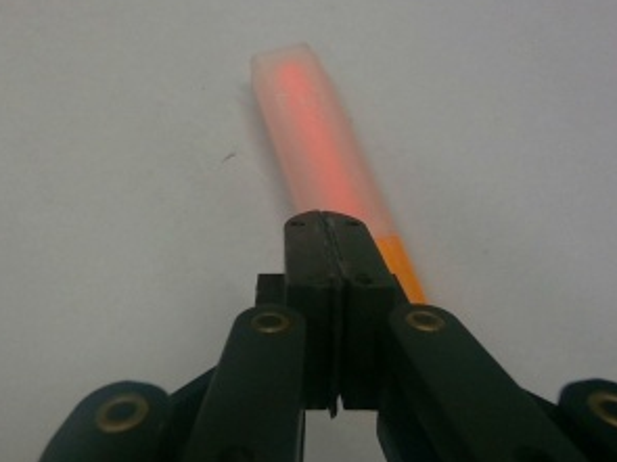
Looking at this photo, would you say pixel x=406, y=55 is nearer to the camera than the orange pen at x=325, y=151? No.
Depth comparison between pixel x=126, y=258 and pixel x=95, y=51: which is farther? Pixel x=95, y=51.
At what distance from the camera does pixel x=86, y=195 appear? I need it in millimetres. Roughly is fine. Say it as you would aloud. One hundred fifty-five millimetres.
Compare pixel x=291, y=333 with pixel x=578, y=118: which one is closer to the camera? Pixel x=291, y=333.
